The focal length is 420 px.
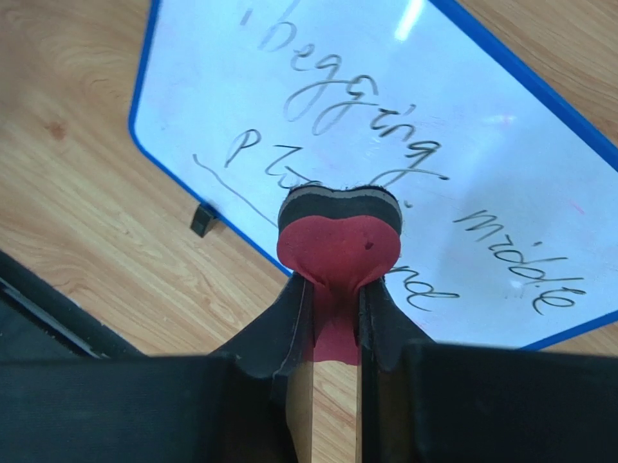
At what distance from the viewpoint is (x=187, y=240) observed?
13.72 inches

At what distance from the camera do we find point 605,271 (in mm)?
193

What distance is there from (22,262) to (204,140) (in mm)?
219

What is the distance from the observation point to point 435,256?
238 mm

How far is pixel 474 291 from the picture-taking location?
0.784ft

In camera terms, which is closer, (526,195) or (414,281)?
(526,195)

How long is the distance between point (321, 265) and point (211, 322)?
0.849 feet

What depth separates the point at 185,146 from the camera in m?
0.29

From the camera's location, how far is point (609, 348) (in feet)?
1.04

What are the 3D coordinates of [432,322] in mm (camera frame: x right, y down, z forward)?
(82, 60, 271)

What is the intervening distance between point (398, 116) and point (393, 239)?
104 millimetres

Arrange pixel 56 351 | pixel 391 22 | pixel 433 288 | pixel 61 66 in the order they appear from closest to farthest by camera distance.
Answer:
pixel 391 22
pixel 433 288
pixel 61 66
pixel 56 351

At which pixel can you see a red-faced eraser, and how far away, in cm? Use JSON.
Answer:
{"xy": [339, 236], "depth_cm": 11.7}

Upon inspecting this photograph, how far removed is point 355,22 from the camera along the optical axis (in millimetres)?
185

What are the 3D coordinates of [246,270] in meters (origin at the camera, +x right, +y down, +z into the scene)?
(-0.051, 0.032, 0.345)

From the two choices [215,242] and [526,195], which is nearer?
[526,195]

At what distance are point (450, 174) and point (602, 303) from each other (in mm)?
104

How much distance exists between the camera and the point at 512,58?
16.3 cm
